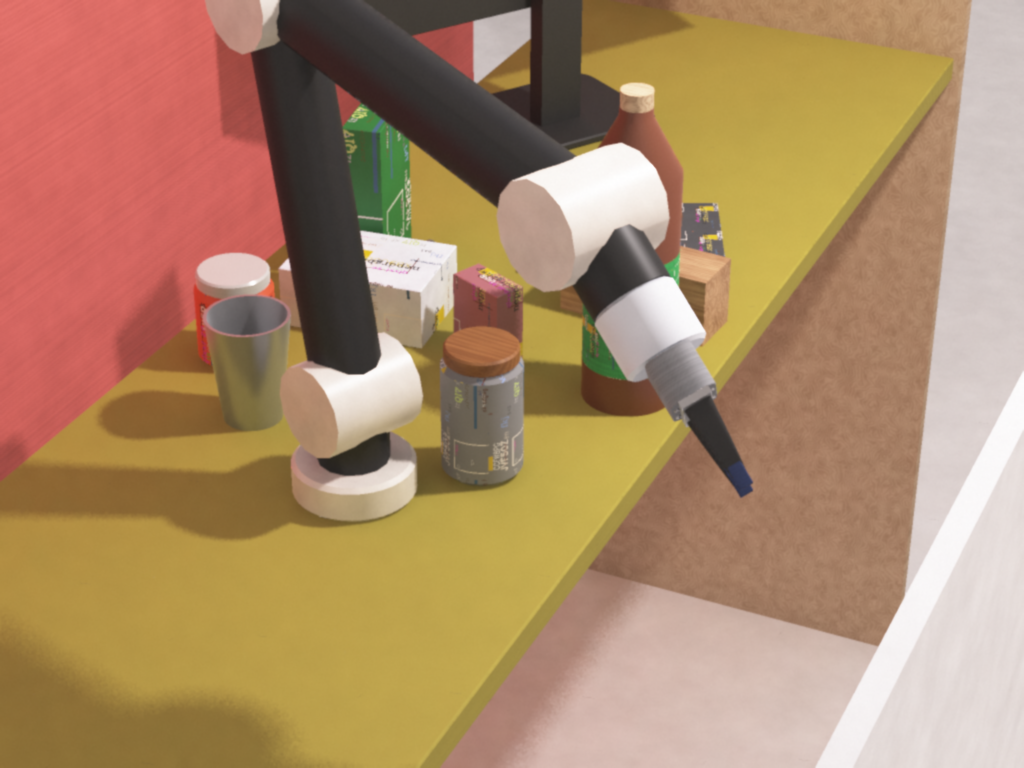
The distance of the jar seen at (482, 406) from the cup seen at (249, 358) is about 0.8 ft.
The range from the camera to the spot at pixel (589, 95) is 8.9 ft.
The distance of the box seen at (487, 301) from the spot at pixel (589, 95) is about 2.1 ft.
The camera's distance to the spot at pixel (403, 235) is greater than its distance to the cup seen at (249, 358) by 1.1 ft.
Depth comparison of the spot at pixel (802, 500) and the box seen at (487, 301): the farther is the spot at pixel (802, 500).
